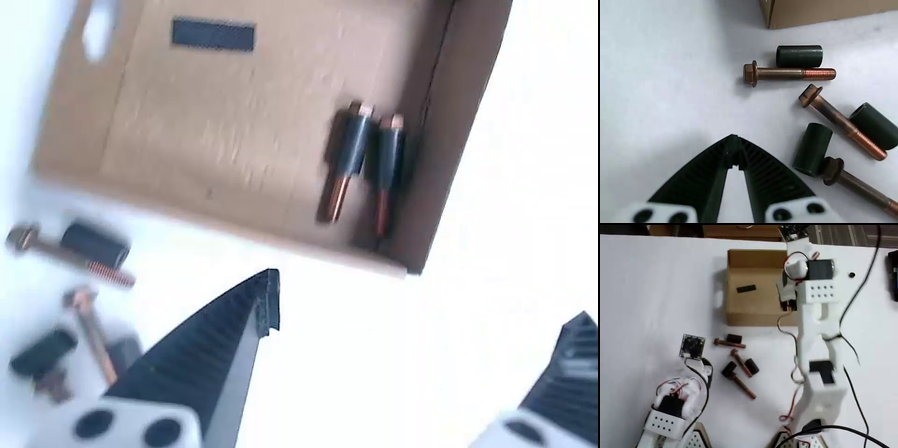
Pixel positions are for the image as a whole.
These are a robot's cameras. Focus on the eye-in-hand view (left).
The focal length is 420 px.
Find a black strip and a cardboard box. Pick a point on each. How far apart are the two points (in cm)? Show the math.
Black strip: at (213, 34), depth: about 25.2 cm
Cardboard box: at (439, 140), depth: about 23.5 cm
Difference in the image plane: about 14.6 cm
Depth difference = 25.2 - 23.5 = 1.7 cm
Total distance = sqrt(difference in the image plane^2 + depth difference^2) = sqrt(14.6^2 + 1.7^2) = 14.7 cm
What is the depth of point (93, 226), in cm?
25.8
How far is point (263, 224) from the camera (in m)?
0.263
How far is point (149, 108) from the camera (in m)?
0.254
